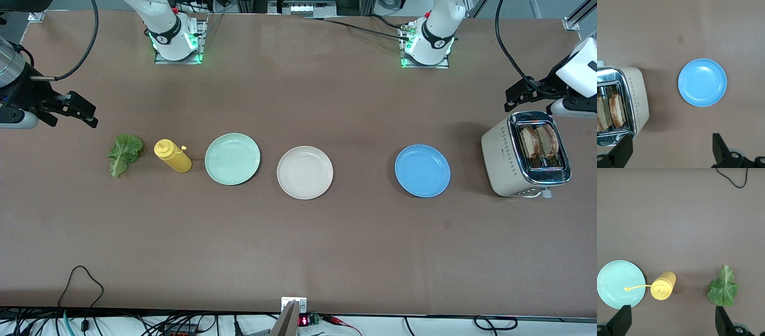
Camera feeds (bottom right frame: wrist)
The forward offset of the yellow squeeze bottle at x=662, y=285 from the gripper's fingertips along the gripper's axis is 24.4 cm.
Seen from the wrist camera, the green lettuce leaf at x=723, y=288 is offset from the fingertips by 16.9 cm right.
Aligning the TCP with the yellow squeeze bottle at x=662, y=285 requires a shift to the left.
The photo places the green lettuce leaf at x=723, y=288 at a depth of 56.4 cm.
